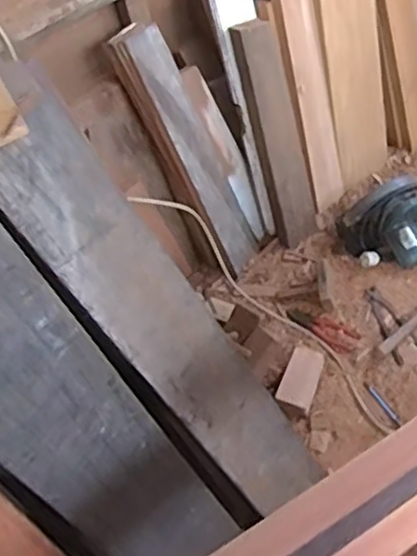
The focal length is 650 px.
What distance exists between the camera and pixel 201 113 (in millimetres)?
1606

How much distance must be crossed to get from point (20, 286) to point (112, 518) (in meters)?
0.368

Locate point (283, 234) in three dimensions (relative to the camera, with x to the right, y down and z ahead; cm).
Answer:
(20.8, -12.5, 176.7)

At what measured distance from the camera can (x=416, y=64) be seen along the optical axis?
1.751 metres

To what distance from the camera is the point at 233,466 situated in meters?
1.254

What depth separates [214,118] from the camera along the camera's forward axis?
5.339 ft

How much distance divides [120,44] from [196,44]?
381 mm

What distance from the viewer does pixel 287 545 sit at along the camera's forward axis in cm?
63.6

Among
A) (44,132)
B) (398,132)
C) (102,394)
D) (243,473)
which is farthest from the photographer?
(398,132)

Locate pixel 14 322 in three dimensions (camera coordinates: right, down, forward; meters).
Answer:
(-0.190, 0.038, 0.698)

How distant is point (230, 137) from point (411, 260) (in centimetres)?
56.7

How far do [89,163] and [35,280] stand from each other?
1.014 feet

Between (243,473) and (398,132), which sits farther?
(398,132)

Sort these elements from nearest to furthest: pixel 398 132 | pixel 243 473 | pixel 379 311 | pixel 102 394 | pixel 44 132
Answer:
pixel 102 394
pixel 44 132
pixel 243 473
pixel 379 311
pixel 398 132

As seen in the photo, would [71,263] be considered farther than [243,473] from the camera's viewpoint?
No

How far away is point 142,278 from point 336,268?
79.0 cm

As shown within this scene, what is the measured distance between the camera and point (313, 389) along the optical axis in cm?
152.0

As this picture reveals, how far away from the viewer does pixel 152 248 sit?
103.3 cm

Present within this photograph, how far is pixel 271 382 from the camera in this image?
5.063 ft

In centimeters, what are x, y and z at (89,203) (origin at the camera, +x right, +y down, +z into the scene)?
(-17.2, -11.6, 97.6)

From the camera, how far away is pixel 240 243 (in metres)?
1.759

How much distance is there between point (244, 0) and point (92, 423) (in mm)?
1084

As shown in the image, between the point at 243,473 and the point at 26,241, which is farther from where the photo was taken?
the point at 243,473
